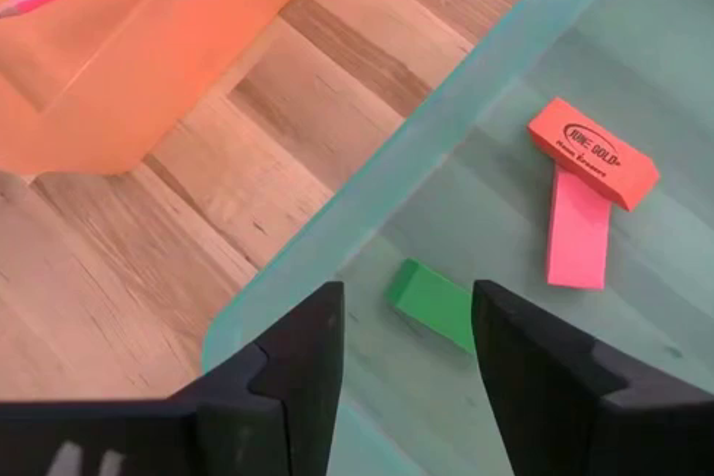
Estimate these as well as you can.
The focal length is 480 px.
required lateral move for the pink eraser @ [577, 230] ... right
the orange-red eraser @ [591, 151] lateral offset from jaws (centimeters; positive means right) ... 7.5
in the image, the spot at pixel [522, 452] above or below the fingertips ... below
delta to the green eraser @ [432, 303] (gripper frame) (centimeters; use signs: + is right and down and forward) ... [1.4, 4.1, 6.8]
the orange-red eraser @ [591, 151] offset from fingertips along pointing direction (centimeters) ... 8.4
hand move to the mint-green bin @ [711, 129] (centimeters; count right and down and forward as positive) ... [12.9, -2.3, 9.6]
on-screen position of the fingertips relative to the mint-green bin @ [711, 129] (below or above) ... below
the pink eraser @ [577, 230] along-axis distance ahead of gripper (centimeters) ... 7.6
